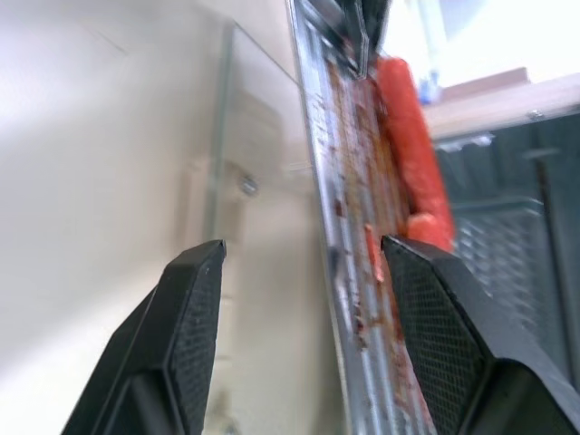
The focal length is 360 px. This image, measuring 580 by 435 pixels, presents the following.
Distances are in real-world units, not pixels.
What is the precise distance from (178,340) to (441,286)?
0.050 metres

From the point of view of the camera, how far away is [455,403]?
0.065 metres

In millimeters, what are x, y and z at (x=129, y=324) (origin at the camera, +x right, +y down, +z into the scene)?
(-29, 20, 66)

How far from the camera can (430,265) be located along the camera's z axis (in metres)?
0.075

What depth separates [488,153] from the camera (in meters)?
0.257

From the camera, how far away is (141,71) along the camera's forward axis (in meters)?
0.183

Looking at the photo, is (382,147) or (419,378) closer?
(419,378)

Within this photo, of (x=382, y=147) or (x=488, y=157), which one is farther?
(x=488, y=157)

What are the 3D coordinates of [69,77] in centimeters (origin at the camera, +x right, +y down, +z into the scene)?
(-9.1, -6.0, 15.0)

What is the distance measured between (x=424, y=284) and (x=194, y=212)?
0.145 metres

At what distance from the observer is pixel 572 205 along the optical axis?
28.1cm

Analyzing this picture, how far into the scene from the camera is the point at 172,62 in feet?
0.660

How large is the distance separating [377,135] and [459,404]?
137mm

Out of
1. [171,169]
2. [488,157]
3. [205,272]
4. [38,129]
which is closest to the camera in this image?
[205,272]

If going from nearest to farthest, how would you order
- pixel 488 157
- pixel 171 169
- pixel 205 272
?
pixel 205 272, pixel 171 169, pixel 488 157

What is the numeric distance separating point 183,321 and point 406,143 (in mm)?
152

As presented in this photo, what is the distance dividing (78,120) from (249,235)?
4.64 inches

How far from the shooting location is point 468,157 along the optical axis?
26.5 cm

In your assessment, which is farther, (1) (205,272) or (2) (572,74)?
(2) (572,74)

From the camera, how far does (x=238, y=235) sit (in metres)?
0.224

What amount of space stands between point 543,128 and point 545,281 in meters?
0.160

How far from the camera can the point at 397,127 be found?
7.16 inches

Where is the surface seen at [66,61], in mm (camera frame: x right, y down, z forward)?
(-92, -67, 150)
